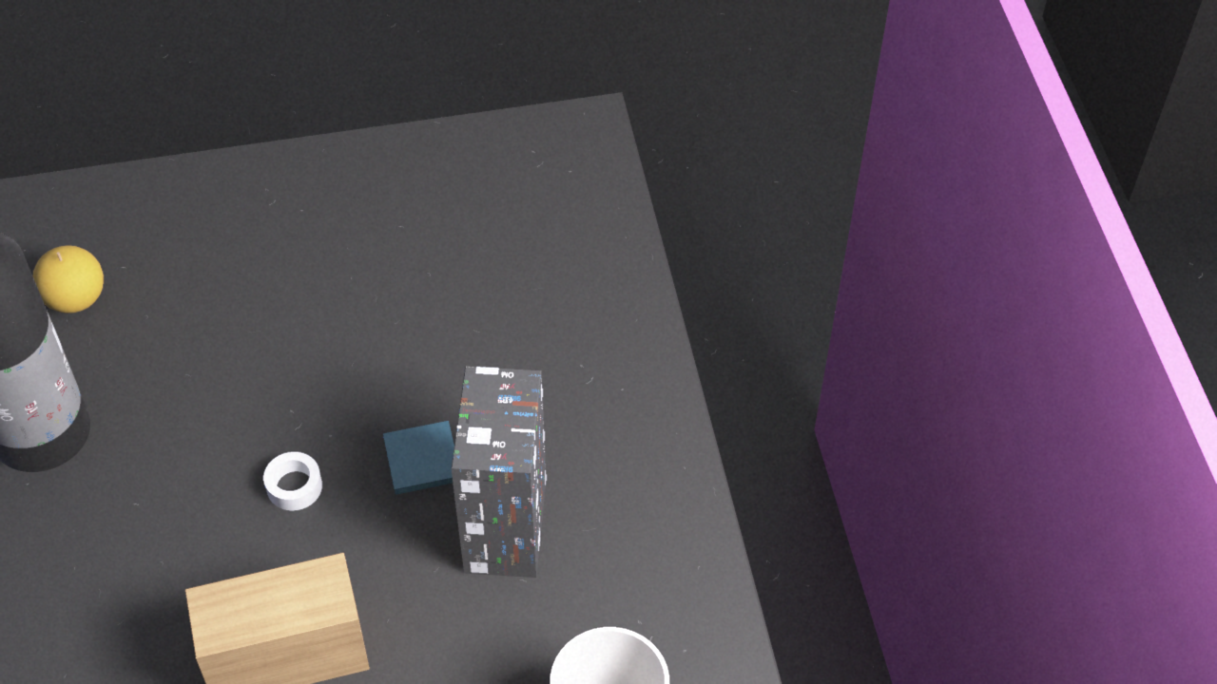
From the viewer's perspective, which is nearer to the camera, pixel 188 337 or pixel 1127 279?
pixel 1127 279

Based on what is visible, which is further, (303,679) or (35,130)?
(35,130)

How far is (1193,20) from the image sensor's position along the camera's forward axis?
97.14 inches

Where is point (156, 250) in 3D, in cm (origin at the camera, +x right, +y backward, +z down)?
(-43.4, -177.4, -8.8)

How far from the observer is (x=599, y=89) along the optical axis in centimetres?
290.6

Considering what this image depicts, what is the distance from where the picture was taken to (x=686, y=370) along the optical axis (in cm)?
169.5

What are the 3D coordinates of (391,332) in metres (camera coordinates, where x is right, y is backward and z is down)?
(-0.202, -1.719, -0.009)

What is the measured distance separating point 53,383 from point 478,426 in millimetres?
382

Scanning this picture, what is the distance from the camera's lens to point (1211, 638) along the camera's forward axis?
1.34m

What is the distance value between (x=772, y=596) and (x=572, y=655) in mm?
989

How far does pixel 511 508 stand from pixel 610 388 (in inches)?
9.43

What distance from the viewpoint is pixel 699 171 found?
2809 millimetres

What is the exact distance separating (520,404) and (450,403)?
219 mm

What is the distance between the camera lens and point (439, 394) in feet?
5.51

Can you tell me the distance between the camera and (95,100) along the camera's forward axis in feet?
9.48

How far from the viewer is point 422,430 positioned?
5.395 ft

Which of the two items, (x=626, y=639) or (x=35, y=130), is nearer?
(x=626, y=639)

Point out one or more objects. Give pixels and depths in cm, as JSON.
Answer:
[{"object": "block", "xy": [279, 625], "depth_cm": 144.3}, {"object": "tile", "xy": [420, 457], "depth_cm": 162.8}]
